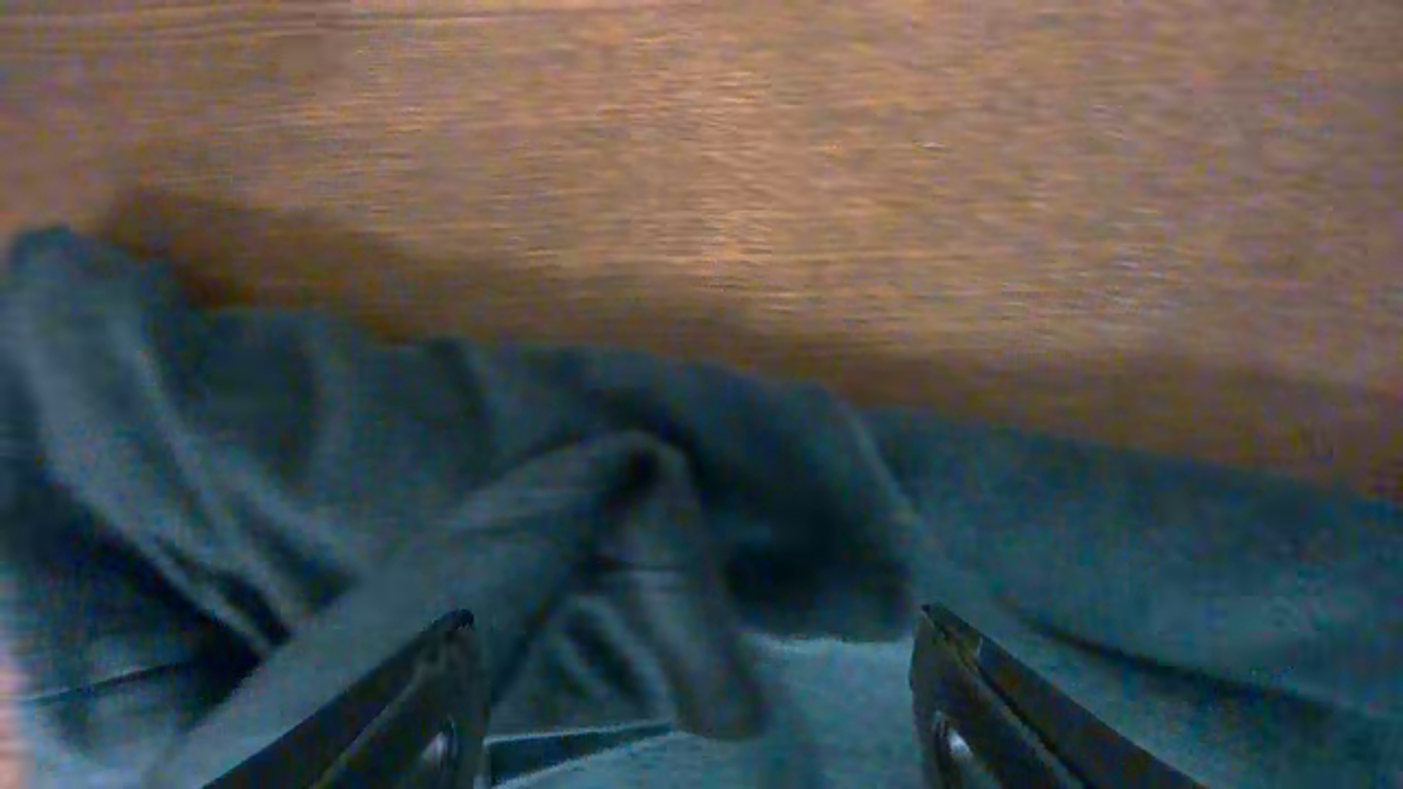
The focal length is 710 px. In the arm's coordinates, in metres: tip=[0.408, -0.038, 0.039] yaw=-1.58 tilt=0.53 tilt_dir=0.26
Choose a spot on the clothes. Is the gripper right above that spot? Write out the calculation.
Clothes: at (636, 546)
Where the gripper would land: (713, 616)
Error right in the picture ≈ -0.012 m
Error up in the picture ≈ 0.010 m
Picture right, in the arm's axes = (cos(yaw), sin(yaw)) = (cos(-1.58), sin(-1.58)) = (-0.009, -1.000)
Picture up, in the arm's axes = (-sin(yaw), cos(yaw)) = (1.000, -0.009)
Move = error right * picture right + error up * picture up = -0.012 * (-0.009, -1.000) + 0.010 * (1.000, -0.009) = (0.010, 0.012) m
New position = tip + move = (0.408, -0.038) + (0.010, 0.012) = (0.418, -0.026) m
Length of the move = sqrt(0.010^2 + 0.012^2) = 0.016 m
Lined up (within 0.02 m)? 0.016 < 0.02, so yes
